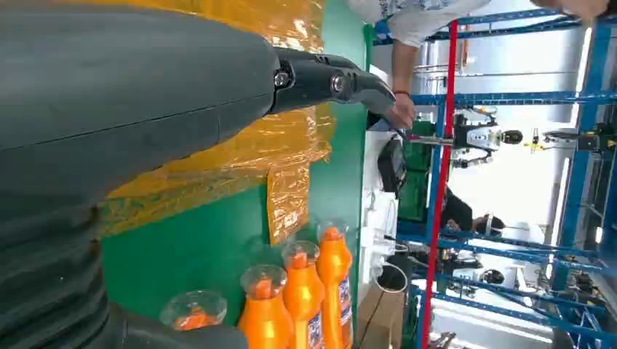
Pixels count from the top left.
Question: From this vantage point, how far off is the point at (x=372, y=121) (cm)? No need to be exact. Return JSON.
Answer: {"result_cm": 95}

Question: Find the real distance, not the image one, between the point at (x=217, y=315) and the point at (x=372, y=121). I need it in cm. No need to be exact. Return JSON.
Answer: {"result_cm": 75}

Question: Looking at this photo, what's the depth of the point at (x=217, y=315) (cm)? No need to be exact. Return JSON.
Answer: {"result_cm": 33}

